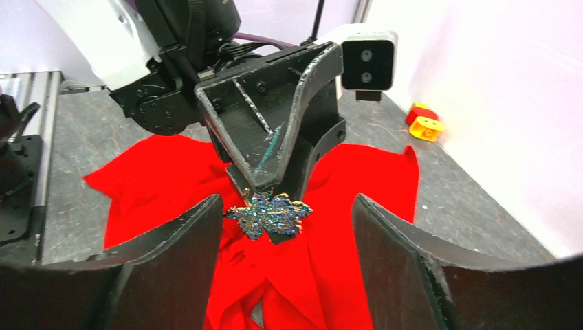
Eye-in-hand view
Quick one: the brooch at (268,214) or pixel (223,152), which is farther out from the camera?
pixel (223,152)

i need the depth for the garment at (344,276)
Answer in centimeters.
~39.4cm

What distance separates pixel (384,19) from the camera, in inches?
~29.2in

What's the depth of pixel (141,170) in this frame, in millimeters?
~465mm

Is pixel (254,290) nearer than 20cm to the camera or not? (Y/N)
N

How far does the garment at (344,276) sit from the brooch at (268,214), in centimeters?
~29.4cm

